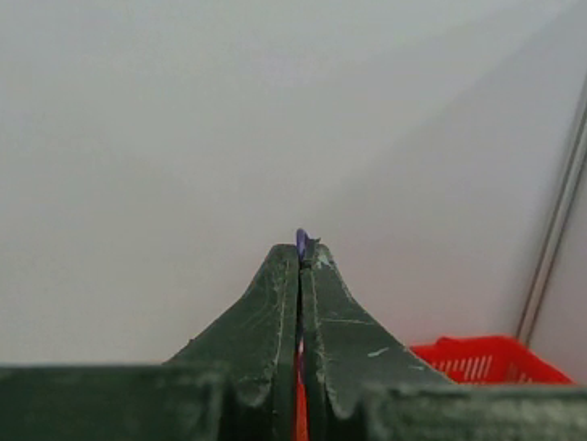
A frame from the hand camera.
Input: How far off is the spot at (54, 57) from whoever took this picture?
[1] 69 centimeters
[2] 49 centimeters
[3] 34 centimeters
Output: [1] 69 centimeters
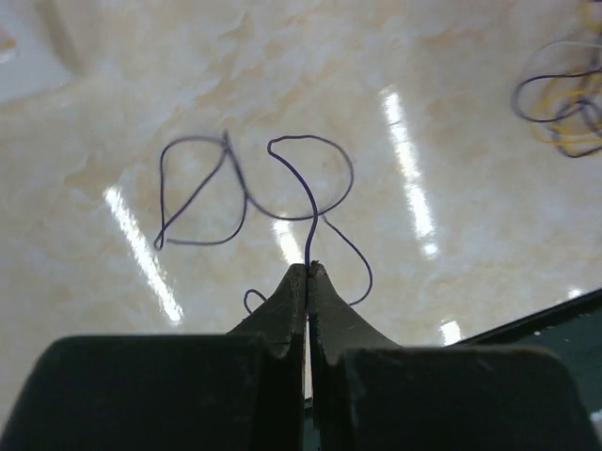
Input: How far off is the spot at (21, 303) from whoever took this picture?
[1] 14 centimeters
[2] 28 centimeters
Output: [2] 28 centimeters
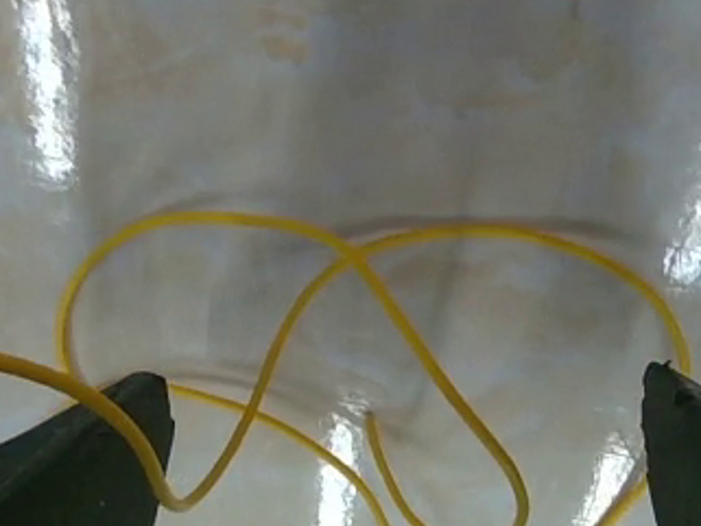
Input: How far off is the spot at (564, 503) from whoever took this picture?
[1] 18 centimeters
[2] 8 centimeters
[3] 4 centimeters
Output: [1] 18 centimeters
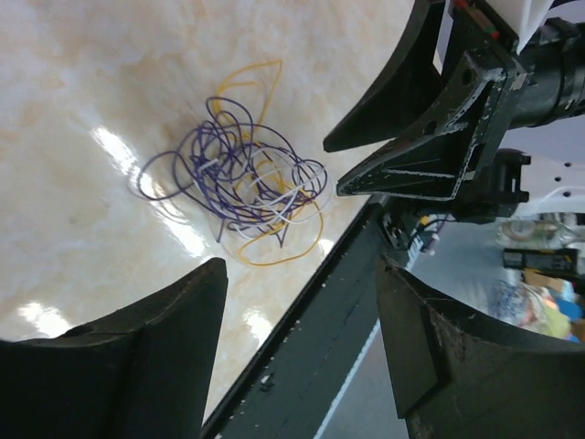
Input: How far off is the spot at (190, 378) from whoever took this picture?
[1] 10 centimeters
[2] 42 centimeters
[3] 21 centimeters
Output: [1] 10 centimeters
